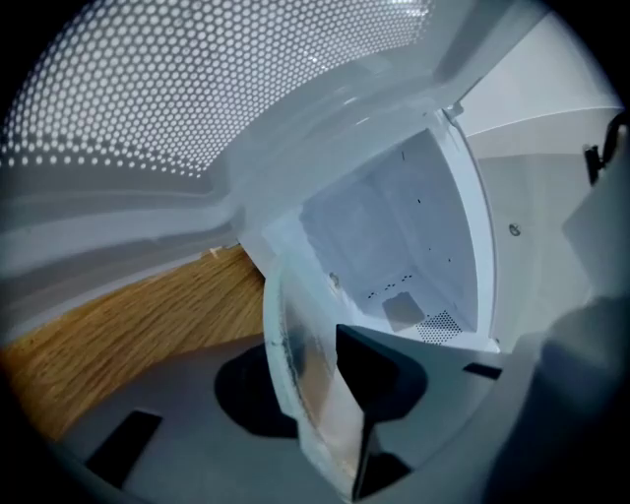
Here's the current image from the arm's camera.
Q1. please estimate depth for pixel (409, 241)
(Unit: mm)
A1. Around 315 mm

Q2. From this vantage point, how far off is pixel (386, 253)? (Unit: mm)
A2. Around 360 mm

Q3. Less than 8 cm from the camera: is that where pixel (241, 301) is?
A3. No

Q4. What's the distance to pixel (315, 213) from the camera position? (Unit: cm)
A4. Around 35.4 cm

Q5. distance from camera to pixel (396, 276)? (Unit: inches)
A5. Around 14.5 in

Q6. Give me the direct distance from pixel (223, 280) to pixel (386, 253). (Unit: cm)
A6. Around 35.7 cm

